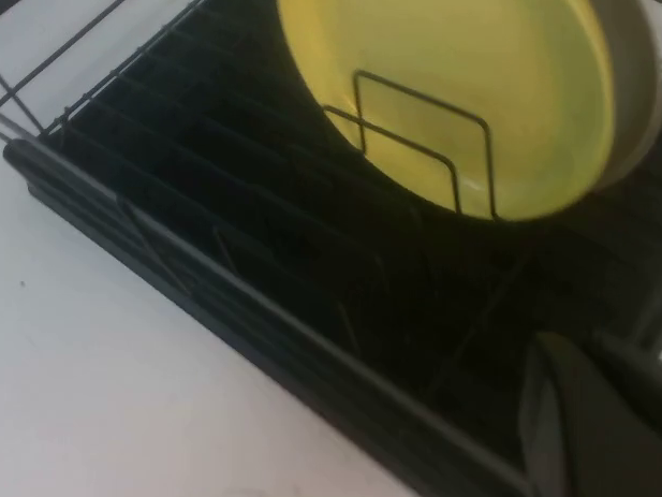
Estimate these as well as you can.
Is pixel (513, 130) located more distant from the camera compared to pixel (284, 75)? Answer: no
How do pixel (630, 425) and pixel (190, 391) compare, which is closer to the camera? Answer: pixel (630, 425)
please estimate depth for pixel (361, 154) Answer: 42.2cm
From the camera, how far is pixel (493, 326)? Answer: 35.2cm
Check whether the distance from the camera to pixel (227, 178) is below 70cm. Answer: yes
Can you measure pixel (630, 425) to pixel (190, 391)? Answer: 33.4cm
